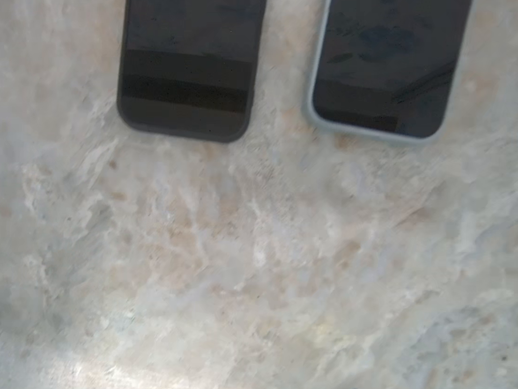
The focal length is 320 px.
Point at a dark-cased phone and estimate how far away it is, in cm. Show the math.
Position in the image: (191, 45)
Opposite edges: (122, 35), (259, 48)
Size in pixels = √((259 − 122)² + (48 − 35)²) = 138 px
Real size ≈ 7.3 cm
Depth = focal length × real size / size in pixels = 320 × 7.3 / 138 = 16.9 cm
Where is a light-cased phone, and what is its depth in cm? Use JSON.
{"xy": [390, 45], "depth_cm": 16.2}
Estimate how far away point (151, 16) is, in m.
0.167
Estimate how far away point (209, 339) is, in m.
0.192
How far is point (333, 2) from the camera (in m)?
0.161
